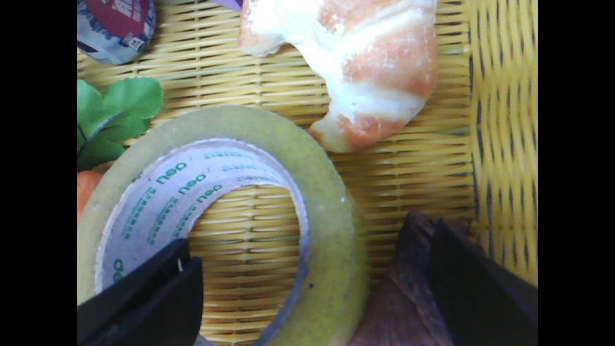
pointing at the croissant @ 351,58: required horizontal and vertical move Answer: Right by 16 mm and up by 60 mm
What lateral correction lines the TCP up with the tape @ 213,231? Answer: Left by 52 mm
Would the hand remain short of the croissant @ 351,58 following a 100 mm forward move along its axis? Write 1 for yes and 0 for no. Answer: 0
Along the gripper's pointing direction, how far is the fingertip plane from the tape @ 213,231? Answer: 65 mm
